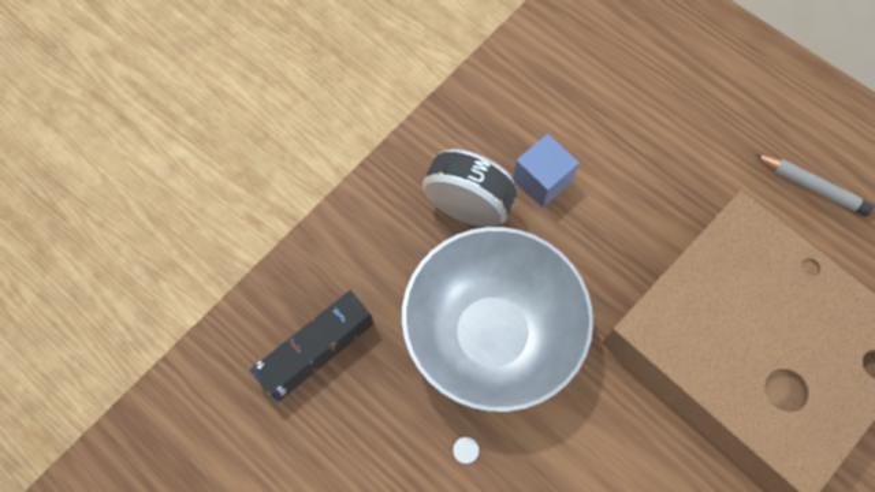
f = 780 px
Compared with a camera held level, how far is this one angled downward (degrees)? 69 degrees
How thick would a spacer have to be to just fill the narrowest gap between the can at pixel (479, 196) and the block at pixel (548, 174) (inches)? 0.9 in
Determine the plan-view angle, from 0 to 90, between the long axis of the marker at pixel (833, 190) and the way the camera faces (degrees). 59 degrees
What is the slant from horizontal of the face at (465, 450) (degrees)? 0 degrees
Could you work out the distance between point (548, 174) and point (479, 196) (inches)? 3.3 in
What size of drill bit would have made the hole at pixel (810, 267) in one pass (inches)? 0.7 in
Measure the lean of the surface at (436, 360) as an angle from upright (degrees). 39 degrees
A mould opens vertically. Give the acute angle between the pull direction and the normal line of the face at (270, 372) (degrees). 0 degrees
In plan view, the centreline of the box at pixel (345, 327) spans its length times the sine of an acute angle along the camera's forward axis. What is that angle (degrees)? 41 degrees
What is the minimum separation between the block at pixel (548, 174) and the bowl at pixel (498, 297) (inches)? 2.3 in
